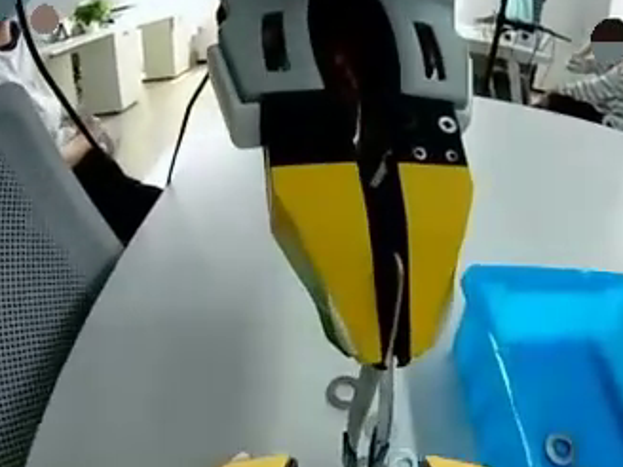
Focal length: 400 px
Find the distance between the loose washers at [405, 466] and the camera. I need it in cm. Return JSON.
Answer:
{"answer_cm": 15.3}
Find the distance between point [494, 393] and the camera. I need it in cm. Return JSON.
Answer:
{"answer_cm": 14.3}
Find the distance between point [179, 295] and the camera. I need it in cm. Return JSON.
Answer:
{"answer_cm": 24.3}
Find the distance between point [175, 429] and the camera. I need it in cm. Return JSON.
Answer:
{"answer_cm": 16.6}
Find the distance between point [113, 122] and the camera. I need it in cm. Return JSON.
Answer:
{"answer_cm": 277.0}
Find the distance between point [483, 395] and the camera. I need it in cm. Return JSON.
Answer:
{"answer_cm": 15.5}
